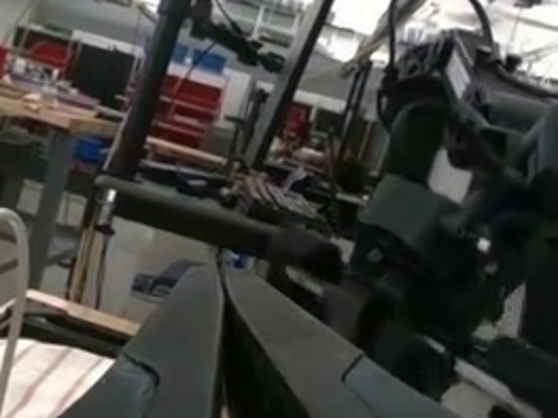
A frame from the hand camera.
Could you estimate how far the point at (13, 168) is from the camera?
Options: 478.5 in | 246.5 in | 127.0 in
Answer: 127.0 in
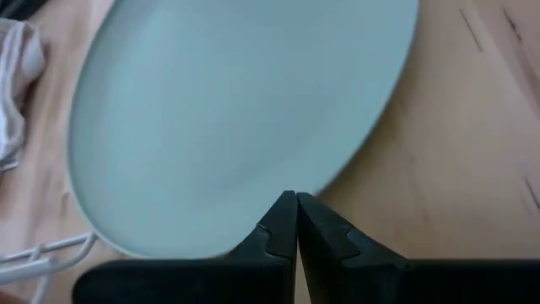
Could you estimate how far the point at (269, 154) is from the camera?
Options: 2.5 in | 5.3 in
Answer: 5.3 in
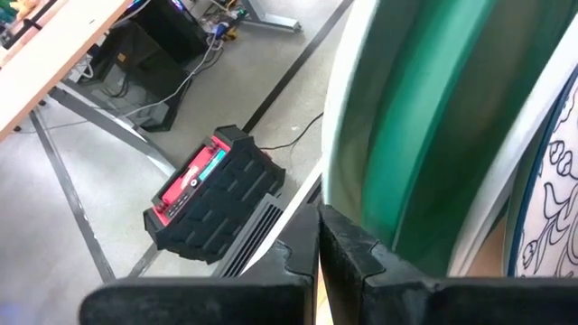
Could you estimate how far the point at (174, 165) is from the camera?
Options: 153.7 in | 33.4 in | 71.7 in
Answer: 71.7 in
